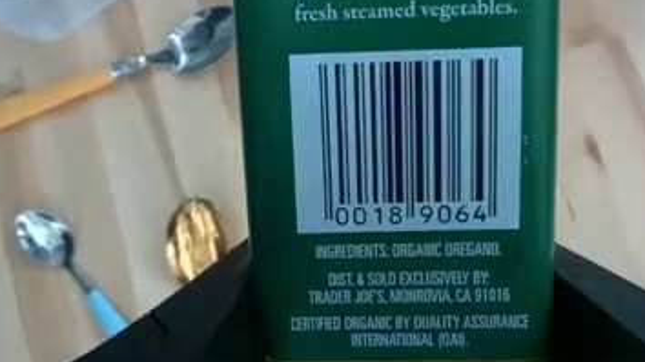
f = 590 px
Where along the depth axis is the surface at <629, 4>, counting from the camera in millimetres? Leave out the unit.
382
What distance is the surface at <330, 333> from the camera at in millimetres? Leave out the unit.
83
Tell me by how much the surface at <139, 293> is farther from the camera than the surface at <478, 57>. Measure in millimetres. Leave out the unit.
311
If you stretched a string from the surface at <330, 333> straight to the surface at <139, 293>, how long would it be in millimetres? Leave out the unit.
328
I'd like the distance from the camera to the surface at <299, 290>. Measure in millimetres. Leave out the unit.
82
